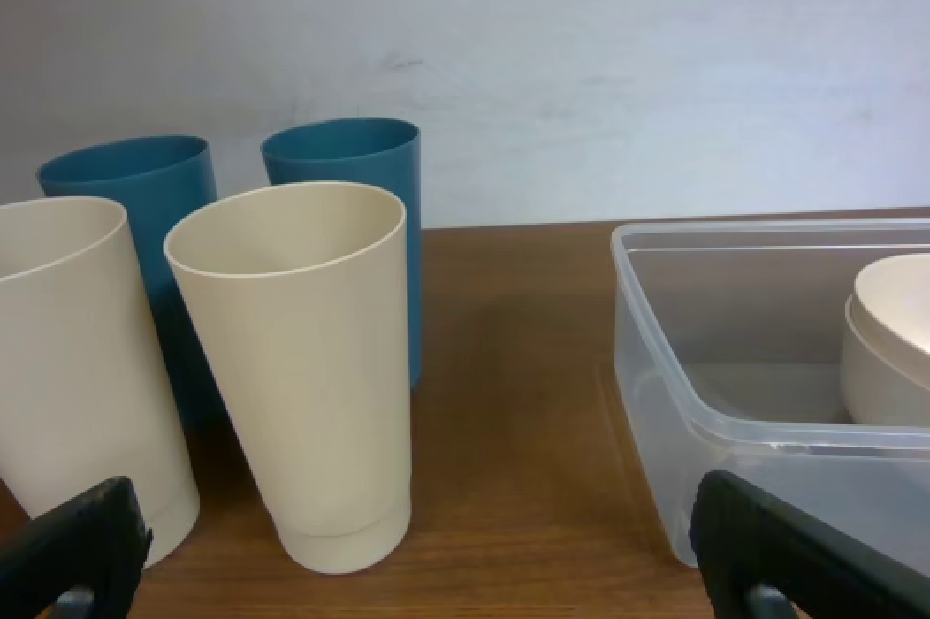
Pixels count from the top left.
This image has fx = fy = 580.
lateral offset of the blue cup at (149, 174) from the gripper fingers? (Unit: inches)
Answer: 5.3 inches to the left
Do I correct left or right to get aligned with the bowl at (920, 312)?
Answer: right
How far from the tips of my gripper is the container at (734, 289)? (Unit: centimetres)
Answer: approximately 33.6 centimetres
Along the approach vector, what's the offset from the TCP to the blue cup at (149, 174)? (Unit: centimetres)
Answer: approximately 21.0 centimetres
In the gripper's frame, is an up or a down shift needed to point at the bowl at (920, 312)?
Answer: down
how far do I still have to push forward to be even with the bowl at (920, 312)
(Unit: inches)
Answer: approximately 9.1 inches
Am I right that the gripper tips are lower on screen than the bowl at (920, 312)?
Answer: yes
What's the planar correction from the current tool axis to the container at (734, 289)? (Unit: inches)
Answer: 7.8 inches to the right / 3.2 inches down
